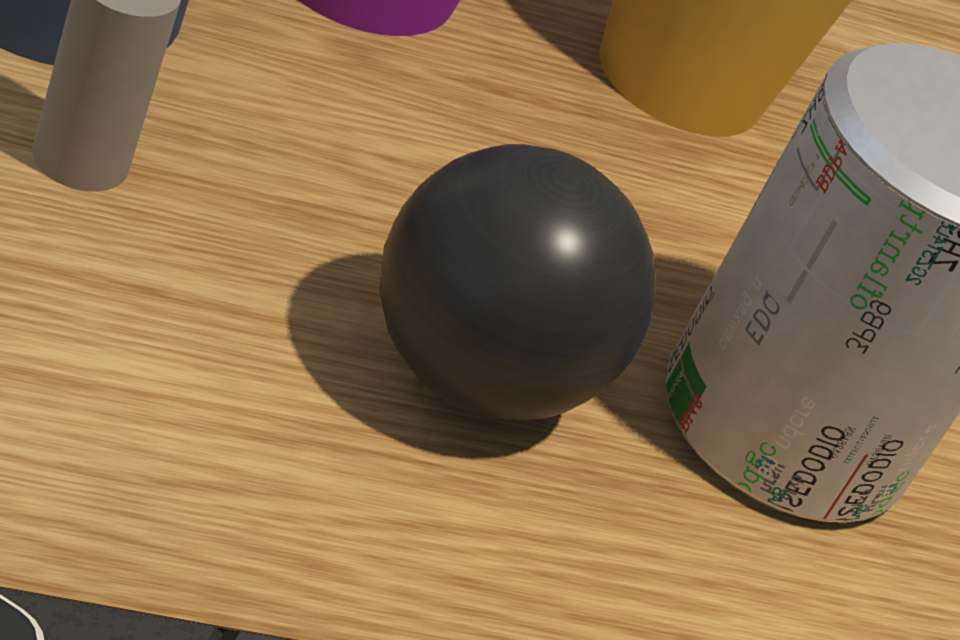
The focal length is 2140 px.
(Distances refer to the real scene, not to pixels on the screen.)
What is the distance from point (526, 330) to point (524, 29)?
21.3 cm

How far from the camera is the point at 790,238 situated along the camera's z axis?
52.9 cm

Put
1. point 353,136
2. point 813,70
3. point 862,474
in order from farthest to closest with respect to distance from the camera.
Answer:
point 813,70 → point 353,136 → point 862,474

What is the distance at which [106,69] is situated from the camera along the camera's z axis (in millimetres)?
542

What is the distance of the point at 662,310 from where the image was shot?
0.616 metres

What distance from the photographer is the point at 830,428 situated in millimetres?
543

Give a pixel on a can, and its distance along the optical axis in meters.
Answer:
(838, 300), 0.523 meters

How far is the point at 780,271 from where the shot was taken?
0.533 m

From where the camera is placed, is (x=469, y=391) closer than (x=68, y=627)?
No

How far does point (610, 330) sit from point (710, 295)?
5.6 centimetres

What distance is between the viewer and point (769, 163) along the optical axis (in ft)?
2.270

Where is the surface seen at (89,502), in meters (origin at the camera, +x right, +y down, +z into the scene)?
(-0.089, 0.042, 0.490)

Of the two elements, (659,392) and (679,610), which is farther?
(659,392)

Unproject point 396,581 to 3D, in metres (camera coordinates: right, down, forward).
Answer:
(-0.020, 0.062, 0.504)

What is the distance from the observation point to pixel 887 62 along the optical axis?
0.535 metres

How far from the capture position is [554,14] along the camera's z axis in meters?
0.714

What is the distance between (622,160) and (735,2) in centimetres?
6.0

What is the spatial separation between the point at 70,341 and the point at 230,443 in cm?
4.8
